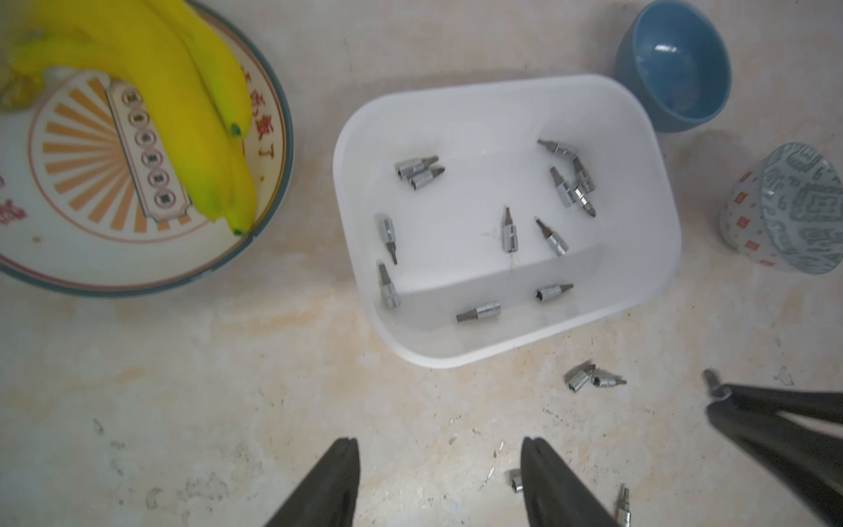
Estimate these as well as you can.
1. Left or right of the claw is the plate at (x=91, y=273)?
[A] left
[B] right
[A] left
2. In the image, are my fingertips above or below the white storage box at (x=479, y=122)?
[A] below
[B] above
[A] below
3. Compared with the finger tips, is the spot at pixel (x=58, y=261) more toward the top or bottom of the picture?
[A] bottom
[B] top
[B] top
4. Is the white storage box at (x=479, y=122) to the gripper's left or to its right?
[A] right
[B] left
[A] right
